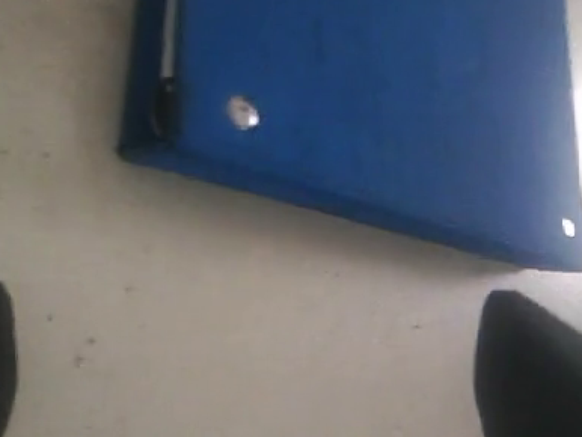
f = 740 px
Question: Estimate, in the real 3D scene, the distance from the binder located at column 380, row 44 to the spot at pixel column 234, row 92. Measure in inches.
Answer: 2.3

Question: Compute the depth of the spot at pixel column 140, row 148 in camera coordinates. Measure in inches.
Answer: 6.2

